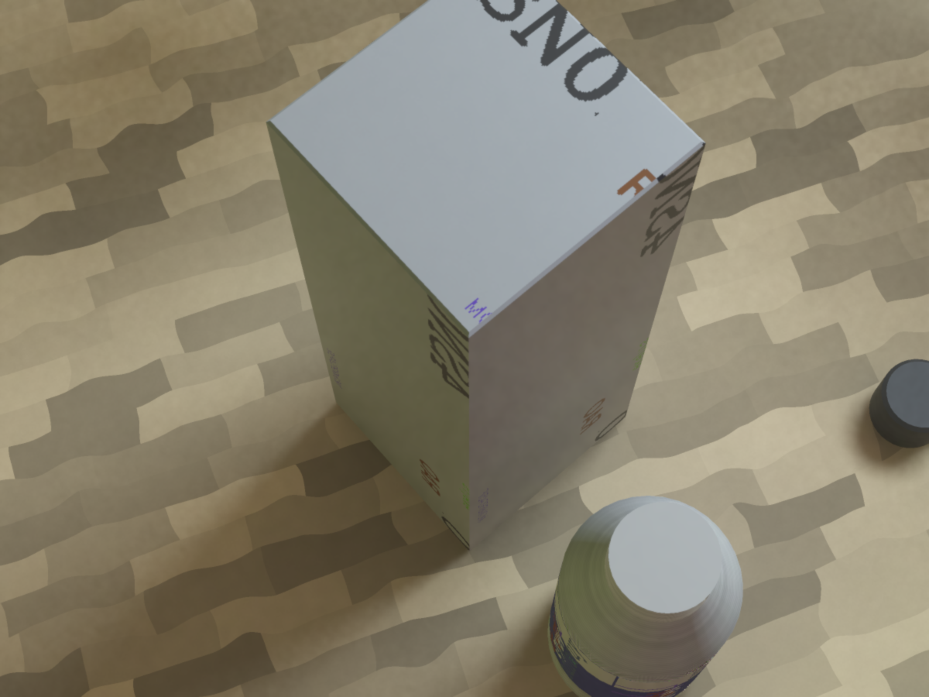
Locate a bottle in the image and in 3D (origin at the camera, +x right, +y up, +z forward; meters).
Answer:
(642, 599), at (0.047, -0.066, 0.416)

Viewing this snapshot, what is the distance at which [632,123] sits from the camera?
36.3 cm

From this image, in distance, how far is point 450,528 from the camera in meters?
0.534

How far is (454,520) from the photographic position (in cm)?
51.7

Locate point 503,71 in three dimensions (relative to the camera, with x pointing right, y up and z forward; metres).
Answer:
(0.009, 0.064, 0.368)

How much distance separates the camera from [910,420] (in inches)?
20.86

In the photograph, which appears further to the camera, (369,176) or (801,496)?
(801,496)

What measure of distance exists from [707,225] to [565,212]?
0.232 metres

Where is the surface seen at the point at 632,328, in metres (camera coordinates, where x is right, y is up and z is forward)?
(0.048, 0.006, 0.454)

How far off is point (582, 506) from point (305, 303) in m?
0.123

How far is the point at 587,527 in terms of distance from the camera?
0.454 m

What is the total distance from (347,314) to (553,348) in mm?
63

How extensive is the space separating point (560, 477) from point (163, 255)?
0.538 ft

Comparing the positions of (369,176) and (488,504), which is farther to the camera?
(488,504)

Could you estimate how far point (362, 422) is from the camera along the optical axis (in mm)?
536

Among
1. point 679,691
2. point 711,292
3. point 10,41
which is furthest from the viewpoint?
point 10,41

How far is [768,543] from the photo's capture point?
0.536 meters

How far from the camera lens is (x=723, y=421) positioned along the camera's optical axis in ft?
1.809
